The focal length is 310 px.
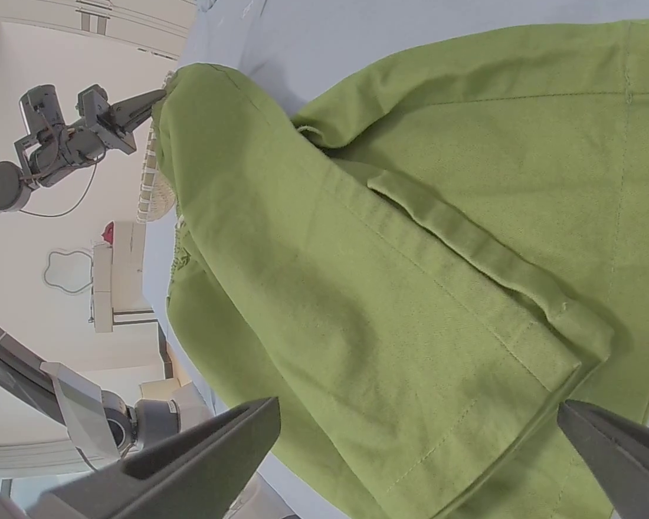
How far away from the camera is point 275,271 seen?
18.9cm

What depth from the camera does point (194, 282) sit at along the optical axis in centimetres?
35.0

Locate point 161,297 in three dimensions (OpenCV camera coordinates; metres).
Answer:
(-0.395, 0.089, 0.727)

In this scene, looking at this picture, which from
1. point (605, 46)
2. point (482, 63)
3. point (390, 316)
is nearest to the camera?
point (605, 46)

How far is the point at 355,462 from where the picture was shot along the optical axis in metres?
0.136

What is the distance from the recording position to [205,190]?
0.791 ft

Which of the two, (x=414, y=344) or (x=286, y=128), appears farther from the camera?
(x=286, y=128)

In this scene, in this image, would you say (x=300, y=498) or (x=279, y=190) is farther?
(x=300, y=498)

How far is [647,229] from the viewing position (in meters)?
0.060

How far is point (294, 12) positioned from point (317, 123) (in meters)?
0.208

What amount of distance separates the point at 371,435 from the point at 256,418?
0.245 ft

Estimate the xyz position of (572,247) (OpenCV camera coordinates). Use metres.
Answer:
(0.082, -0.004, 0.081)

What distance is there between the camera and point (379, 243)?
13.8 centimetres

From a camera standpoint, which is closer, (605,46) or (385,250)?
(605,46)

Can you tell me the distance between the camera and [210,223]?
8.91 inches

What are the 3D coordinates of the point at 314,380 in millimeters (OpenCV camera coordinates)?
(-7, 63, 159)

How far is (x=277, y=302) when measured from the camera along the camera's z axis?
0.180 meters

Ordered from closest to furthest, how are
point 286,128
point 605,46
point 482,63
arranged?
point 605,46, point 482,63, point 286,128

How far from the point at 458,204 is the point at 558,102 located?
0.189 feet

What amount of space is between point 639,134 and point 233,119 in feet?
0.887

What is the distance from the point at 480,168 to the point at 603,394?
0.325ft

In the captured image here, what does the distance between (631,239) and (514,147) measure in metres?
0.056

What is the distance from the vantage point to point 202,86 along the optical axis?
0.266 metres
